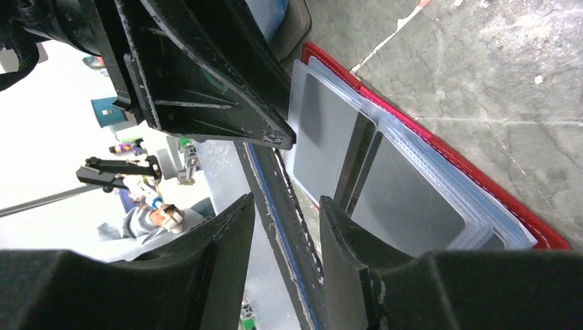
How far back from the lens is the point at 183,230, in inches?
Around 39.8 in
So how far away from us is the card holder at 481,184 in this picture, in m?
Around 0.110 m
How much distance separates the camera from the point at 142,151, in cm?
Around 239.5 cm
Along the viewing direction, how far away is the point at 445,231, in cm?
Around 11.9 cm
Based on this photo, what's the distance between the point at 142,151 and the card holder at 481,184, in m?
Around 2.638 m
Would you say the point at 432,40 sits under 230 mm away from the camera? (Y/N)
Y
